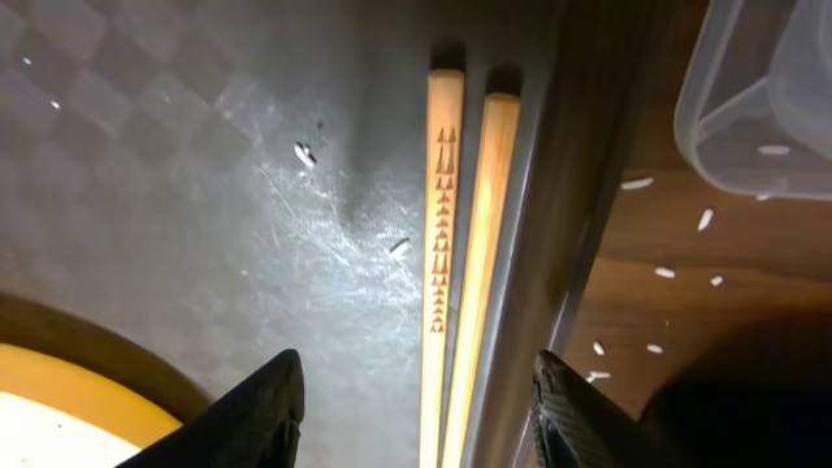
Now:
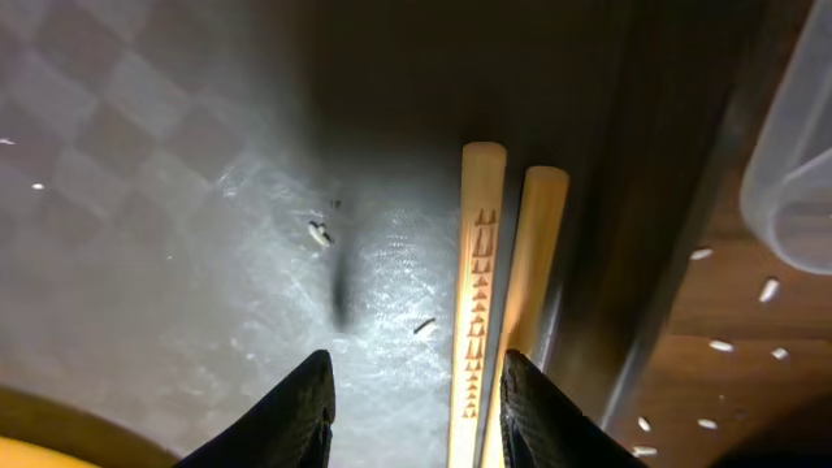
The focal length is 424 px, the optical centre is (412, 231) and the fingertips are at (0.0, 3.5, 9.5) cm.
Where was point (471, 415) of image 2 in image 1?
[438, 329]
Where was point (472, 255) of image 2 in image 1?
[435, 172]
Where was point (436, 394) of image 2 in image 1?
[410, 313]
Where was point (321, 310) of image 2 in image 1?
[307, 227]
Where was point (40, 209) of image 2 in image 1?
[57, 128]
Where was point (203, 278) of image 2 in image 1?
[202, 197]
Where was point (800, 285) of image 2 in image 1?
[734, 214]
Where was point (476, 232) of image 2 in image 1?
[438, 149]
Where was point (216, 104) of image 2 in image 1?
[213, 27]
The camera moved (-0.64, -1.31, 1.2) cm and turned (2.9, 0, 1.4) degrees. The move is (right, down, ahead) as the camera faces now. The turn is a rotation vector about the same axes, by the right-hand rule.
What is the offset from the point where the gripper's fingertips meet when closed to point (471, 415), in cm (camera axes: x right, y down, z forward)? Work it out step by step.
Match in image 1: (438, 329)
Lens distortion: small
With the camera's turn undone = (438, 329) rotated by (-2.9, 0, -1.4) degrees = (441, 351)
Parallax in y = 351 - 415 = -64 px
Pixels from centre = 351 - 231 = 120 px
Depth = (focal length × move down - pixels from centre × move ahead) / parallax = (424 × (-1.31) - 120 × 1.2) / (-64) = (-555.44 - 144) / (-64) = -699.44 / (-64) = 10.9 cm
Right of the camera = (x - centre x) × depth / focal length = (471 - 412) × 10.9 / 424 = 1.5 cm
Down from the camera = (y - centre y) × depth / focal length = (415 - 231) × 10.9 / 424 = 4.7 cm
From the fingertips = (right, down, depth) - fingertips = (1.5, 4.7, 10.9) - (0.0, 3.5, 9.5) = (1.5, 1.2, 1.4) cm
Between the fingers? maybe
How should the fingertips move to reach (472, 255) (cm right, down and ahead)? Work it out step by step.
Match in image 1: (435, 172)
Lens distortion: small
With the camera's turn undone = (435, 172) rotated by (-2.9, 0, -1.4) degrees = (434, 193)
Parallax in y = 193 - 255 = -62 px
Pixels from centre = 193 - 231 = -38 px
Depth = (focal length × move down - pixels from centre × move ahead) / parallax = (424 × (-1.31) - (-38) × 1.2) / (-62) = (-555.44 - (-45.6)) / (-62) = -509.84 / (-62) = 8.2 cm
Right of the camera = (x - centre x) × depth / focal length = (472 - 412) × 8.2 / 424 = 1.2 cm
Down from the camera = (y - centre y) × depth / focal length = (255 - 231) × 8.2 / 424 = 0.5 cm
From the fingertips = (right, down, depth) - fingertips = (1.2, 0.5, 8.2) - (0.0, 3.5, 9.5) = (1.2, -3.0, -1.3) cm
Between the fingers? no
